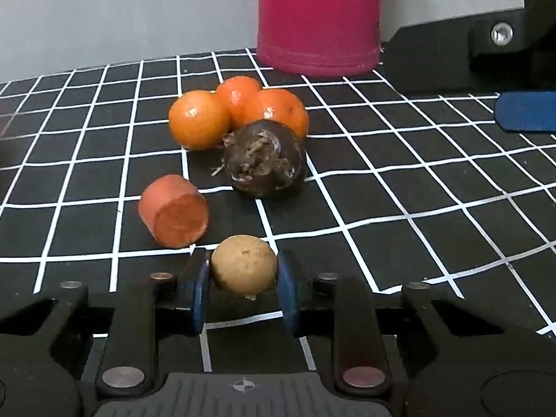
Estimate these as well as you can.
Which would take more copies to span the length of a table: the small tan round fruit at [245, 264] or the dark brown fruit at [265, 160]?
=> the small tan round fruit
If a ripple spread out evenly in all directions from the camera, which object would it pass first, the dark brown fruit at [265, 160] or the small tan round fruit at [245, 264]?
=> the small tan round fruit
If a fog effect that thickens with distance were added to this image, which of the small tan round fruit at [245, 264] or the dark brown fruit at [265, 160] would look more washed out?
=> the dark brown fruit
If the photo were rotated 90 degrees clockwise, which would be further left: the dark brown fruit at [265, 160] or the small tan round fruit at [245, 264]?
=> the small tan round fruit
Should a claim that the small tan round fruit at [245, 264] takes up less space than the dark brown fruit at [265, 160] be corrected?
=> no
